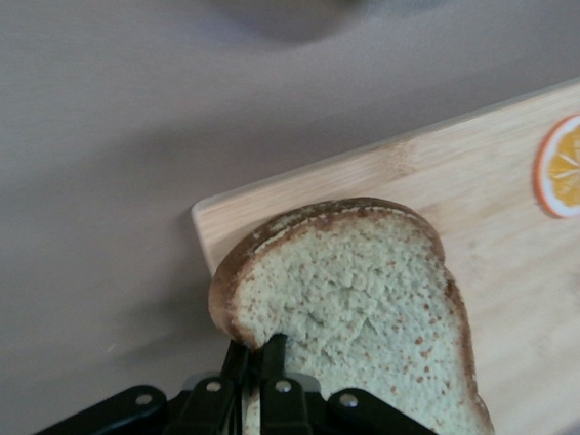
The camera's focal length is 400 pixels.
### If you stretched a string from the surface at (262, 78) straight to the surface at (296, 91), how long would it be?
1.7 cm.

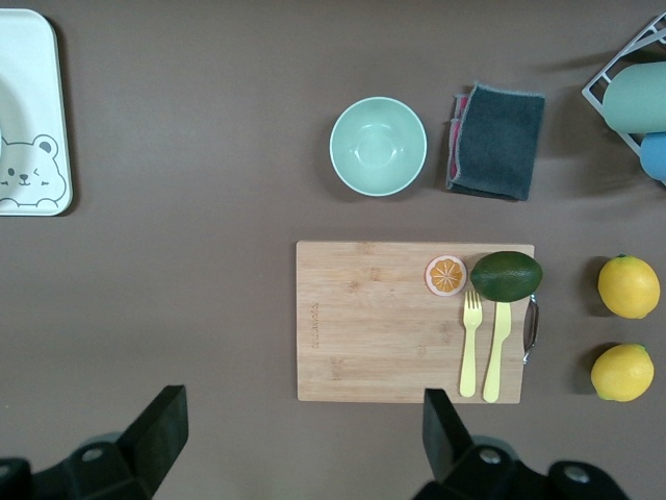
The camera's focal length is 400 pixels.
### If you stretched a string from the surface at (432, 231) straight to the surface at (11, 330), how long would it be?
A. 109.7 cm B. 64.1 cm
B

